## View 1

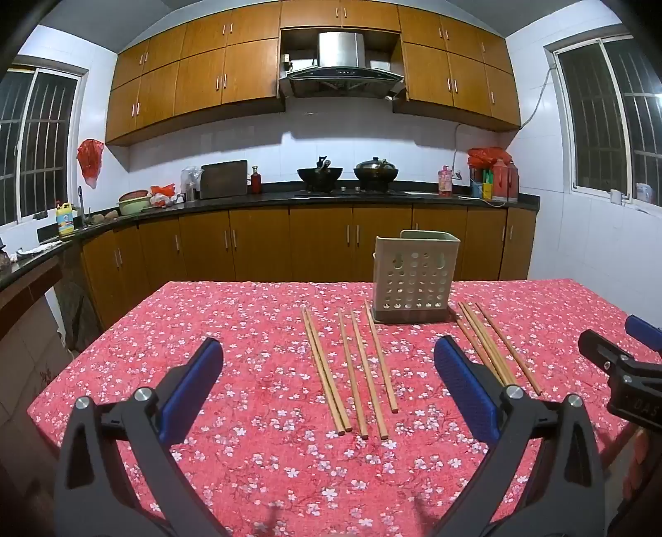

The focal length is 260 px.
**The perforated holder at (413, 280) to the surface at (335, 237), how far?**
1.19 m

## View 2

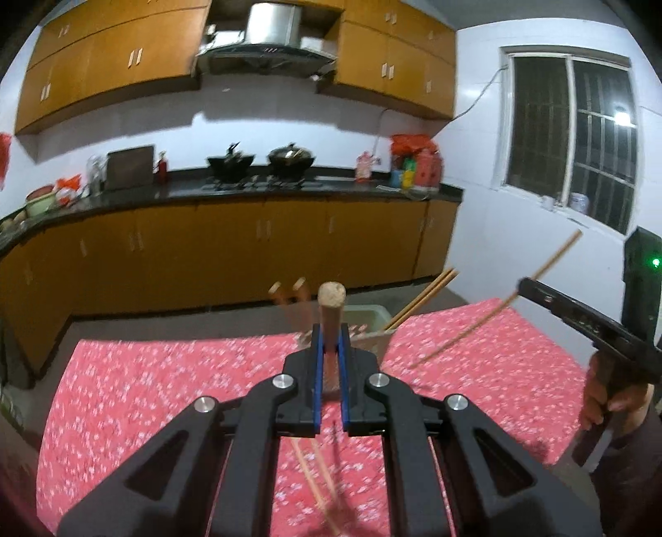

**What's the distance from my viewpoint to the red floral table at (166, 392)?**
0.33 m

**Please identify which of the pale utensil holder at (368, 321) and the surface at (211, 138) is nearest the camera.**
The pale utensil holder at (368, 321)

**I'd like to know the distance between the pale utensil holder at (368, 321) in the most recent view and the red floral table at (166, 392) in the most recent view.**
0.37 m

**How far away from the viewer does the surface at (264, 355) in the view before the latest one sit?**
0.33 m

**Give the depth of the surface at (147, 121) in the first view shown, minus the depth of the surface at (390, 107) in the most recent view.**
-0.48 m

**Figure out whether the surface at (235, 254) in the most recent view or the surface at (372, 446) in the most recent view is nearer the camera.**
The surface at (372, 446) in the most recent view

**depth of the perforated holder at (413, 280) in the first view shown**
0.39 m

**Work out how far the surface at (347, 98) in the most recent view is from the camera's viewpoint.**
1.70 m

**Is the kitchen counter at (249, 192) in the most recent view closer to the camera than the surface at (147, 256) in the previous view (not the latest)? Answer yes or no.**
Yes

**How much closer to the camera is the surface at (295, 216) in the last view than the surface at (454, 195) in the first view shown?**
0.38 m

